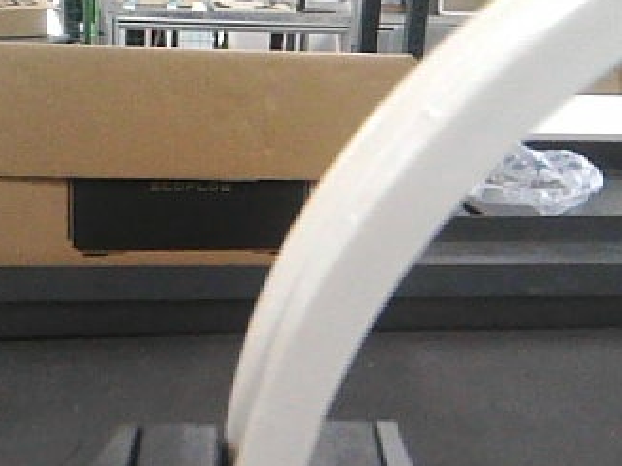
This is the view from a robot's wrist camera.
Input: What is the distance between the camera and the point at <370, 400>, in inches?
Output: ~33.9in
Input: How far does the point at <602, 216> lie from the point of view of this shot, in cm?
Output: ~126.5cm
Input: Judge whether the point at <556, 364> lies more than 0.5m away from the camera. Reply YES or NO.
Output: YES
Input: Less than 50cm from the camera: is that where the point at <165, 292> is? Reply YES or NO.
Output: NO
